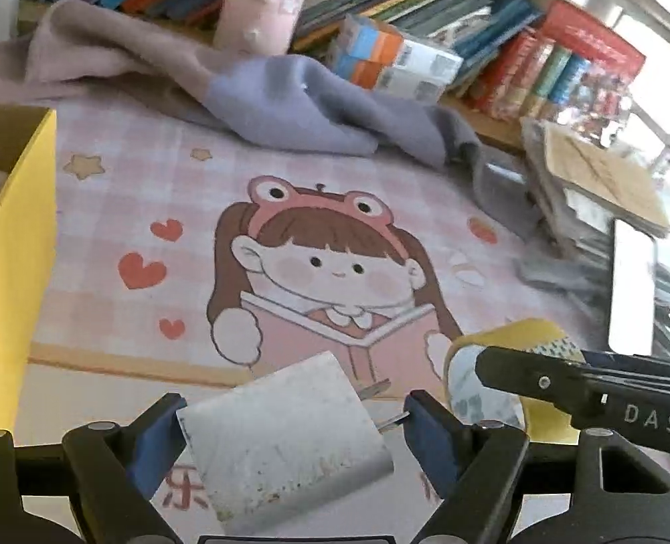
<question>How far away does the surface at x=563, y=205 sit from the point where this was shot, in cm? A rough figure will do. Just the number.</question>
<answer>52</answer>
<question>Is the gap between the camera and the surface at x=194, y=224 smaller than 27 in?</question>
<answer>yes</answer>
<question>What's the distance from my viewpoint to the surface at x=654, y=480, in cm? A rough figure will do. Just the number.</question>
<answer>7</answer>
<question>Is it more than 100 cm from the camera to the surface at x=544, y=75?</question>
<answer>no</answer>
